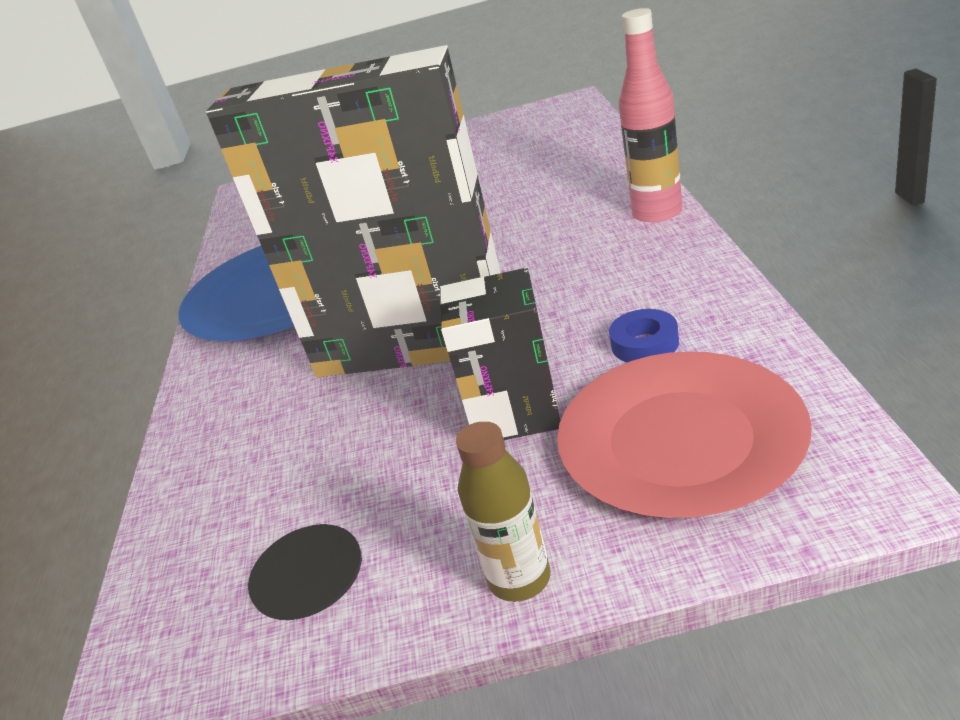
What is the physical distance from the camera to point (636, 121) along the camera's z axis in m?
0.93

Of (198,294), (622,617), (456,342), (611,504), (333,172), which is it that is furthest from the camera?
(198,294)

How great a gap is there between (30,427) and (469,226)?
5.974ft

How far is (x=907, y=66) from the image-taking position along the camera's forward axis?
109.46 inches

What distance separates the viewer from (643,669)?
1238 mm

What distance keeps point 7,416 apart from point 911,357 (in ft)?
7.12

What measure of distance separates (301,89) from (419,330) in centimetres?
25.1

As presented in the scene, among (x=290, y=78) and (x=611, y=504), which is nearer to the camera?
(x=611, y=504)

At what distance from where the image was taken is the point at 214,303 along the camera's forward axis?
1.05 meters

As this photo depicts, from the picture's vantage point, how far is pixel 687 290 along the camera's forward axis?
86.4 centimetres

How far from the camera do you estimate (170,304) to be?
2542mm

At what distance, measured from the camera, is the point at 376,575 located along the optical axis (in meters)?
0.64

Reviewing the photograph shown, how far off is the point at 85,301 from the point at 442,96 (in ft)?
7.71

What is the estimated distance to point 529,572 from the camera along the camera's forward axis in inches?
22.93

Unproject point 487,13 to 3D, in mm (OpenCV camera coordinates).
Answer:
(40, -1870, 4546)

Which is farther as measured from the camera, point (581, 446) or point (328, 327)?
point (328, 327)

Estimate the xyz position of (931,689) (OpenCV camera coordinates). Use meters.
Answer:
(0.602, 0.439, 1.124)
